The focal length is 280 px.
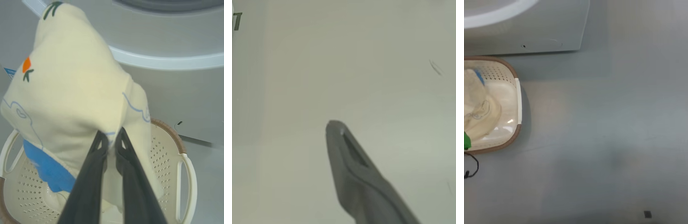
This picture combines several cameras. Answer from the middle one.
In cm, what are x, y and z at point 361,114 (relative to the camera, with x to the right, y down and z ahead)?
(3.0, 0.5, 55.7)

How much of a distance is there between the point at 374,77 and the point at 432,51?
14.7 centimetres

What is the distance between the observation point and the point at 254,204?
439 millimetres

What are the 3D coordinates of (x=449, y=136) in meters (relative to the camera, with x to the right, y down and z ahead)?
(0.172, 0.041, 0.540)

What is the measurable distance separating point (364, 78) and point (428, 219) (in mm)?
280

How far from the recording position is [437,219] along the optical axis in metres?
0.453

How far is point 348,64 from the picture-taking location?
635 mm

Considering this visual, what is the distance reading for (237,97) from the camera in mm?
563

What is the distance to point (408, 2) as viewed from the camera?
0.780 metres

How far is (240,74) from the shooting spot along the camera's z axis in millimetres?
605

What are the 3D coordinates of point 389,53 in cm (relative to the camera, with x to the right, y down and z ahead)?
(9.6, -12.8, 66.0)

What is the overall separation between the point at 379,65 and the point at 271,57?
0.238 m

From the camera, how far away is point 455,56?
661 millimetres

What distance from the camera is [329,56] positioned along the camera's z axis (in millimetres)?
649

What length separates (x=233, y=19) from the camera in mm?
725
